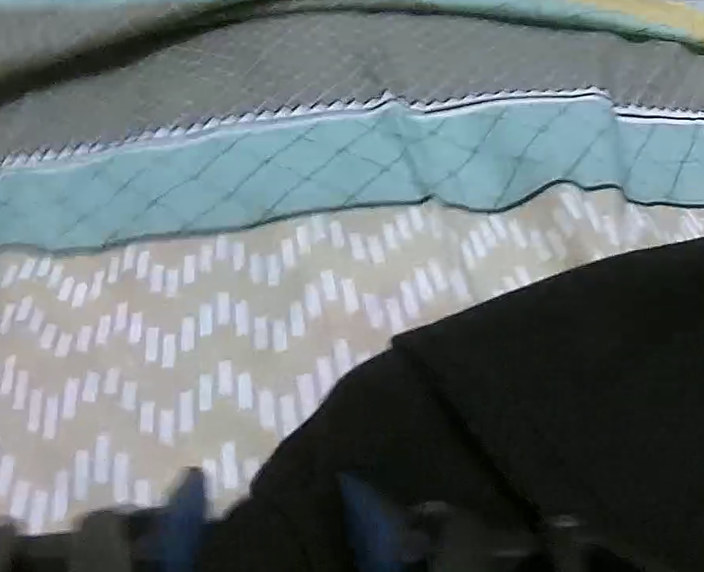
The distance between the lens and the point at [481, 137] is 28.4 cm.
The distance between the lens and the point at [36, 447] is 16.7 cm.
The distance between the lens and the point at [384, 103] is 30.6 cm.
The distance between the lens and the point at [141, 112] is 31.9 cm.
The distance between the lens and the point at [301, 127] is 29.2 cm.
The distance between the lens and the point at [319, 286] is 21.6 cm.
From the lens, the point at [10, 212] is about 26.3 cm away.
